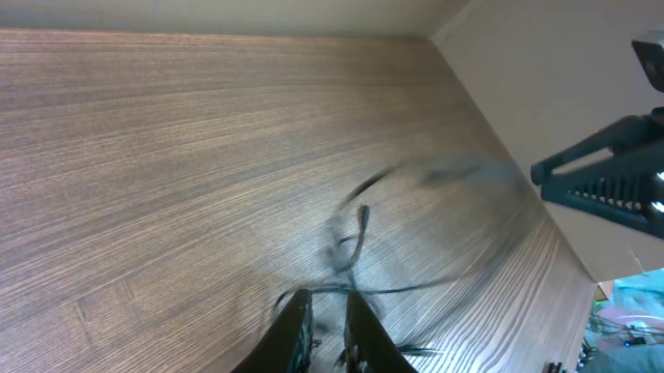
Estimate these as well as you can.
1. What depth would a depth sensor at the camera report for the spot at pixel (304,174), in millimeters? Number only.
470
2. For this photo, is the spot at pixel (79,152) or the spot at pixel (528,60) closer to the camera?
spot at pixel (79,152)
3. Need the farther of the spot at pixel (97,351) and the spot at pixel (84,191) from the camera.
spot at pixel (84,191)
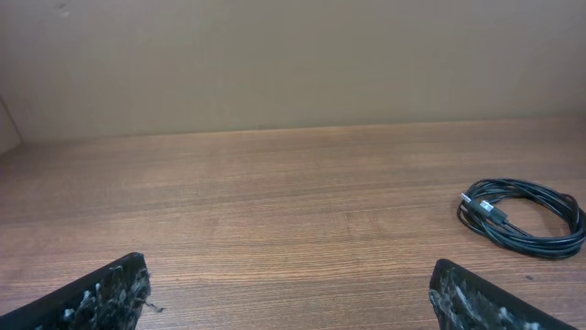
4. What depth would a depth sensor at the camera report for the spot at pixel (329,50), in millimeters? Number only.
564
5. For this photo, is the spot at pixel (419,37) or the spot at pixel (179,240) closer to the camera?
spot at pixel (179,240)
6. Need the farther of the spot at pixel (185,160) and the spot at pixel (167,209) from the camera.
spot at pixel (185,160)
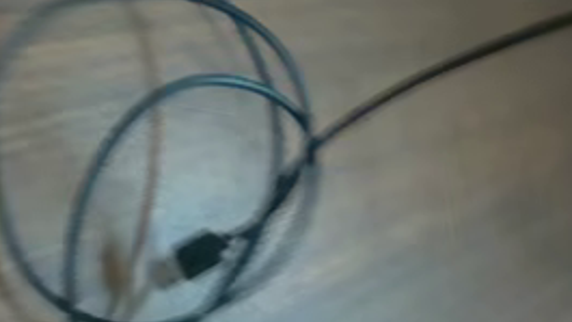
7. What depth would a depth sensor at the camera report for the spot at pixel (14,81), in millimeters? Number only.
258
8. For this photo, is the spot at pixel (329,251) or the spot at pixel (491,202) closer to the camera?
spot at pixel (329,251)
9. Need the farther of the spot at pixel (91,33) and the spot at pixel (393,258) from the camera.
spot at pixel (393,258)
